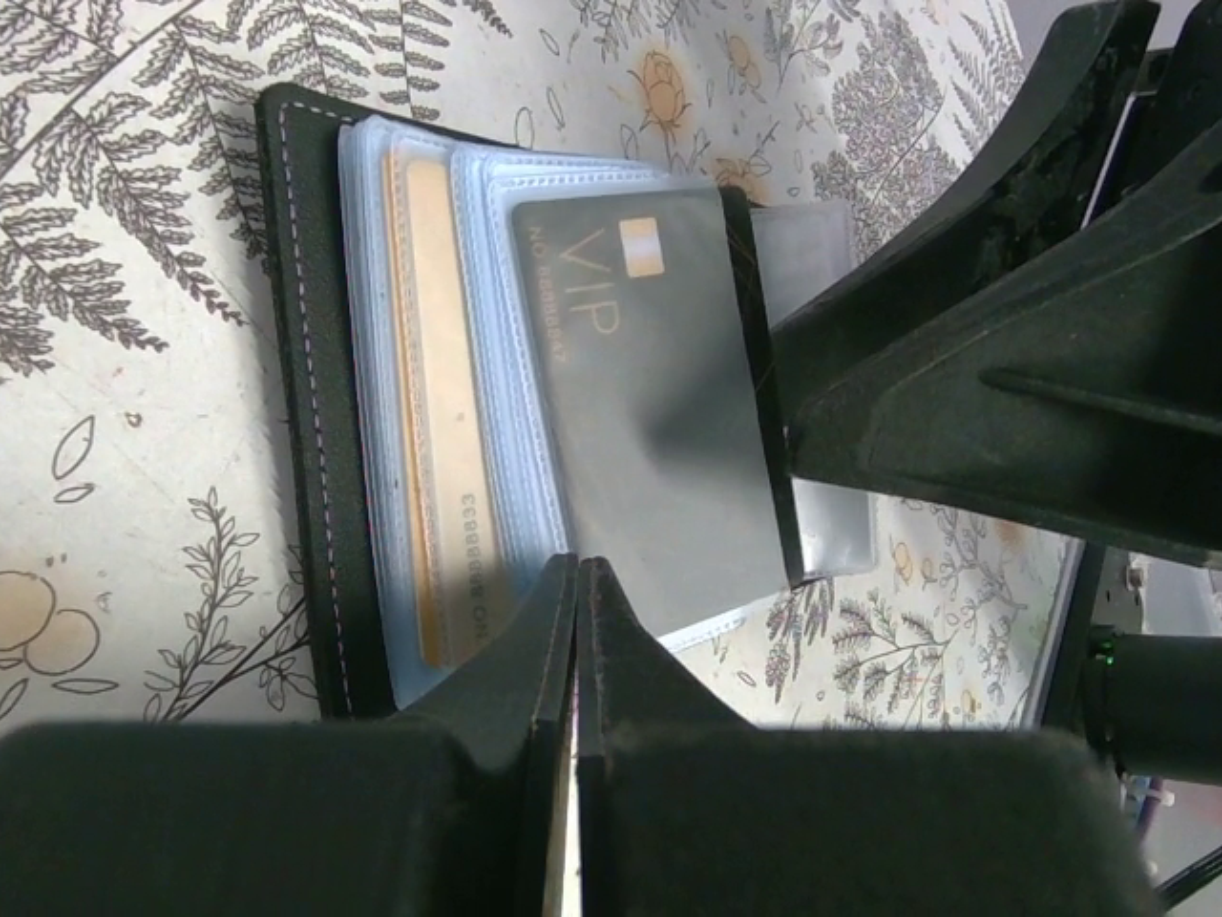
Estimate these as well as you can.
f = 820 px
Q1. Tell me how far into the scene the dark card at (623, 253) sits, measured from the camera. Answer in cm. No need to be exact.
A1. About 15cm from the camera.

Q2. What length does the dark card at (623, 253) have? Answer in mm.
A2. Estimated 83mm.

